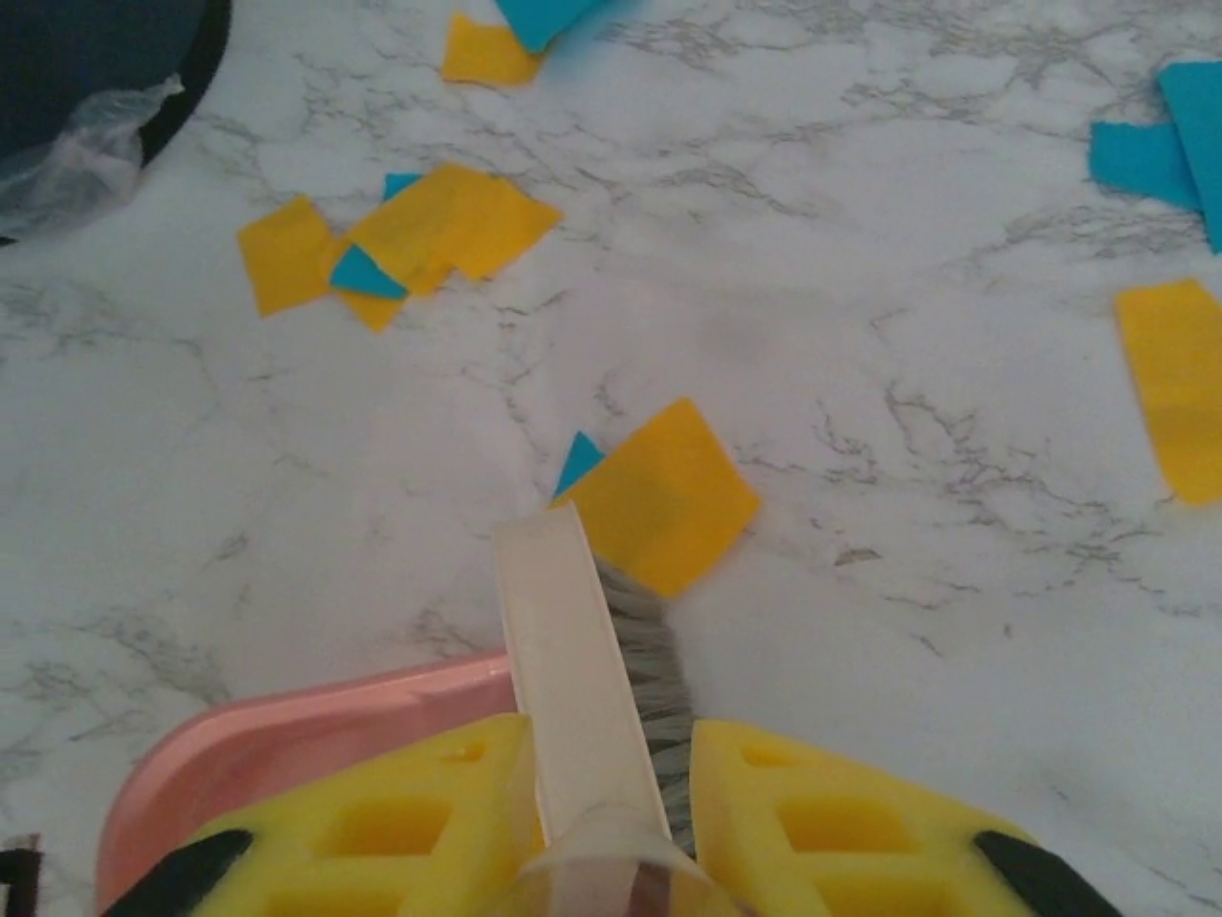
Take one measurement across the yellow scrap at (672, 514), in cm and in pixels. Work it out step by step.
Actual size ~ 5.5 cm
Edges: (617, 445), (714, 566)
Size in the image = sqrt((714 - 617)**2 + (566 - 445)**2) = 155 px
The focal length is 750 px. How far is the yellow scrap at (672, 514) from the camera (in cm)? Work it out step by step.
Distance from the camera = focal length * actual size / size in the image = 750 * 5.5 / 155 = 26.6 cm
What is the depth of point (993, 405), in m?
0.25
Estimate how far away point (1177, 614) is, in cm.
22.1
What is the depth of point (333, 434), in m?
0.29
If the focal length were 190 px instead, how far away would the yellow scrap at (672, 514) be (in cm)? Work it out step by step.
Distance from the camera = focal length * actual size / size in the image = 190 * 5.5 / 155 = 6.7 cm
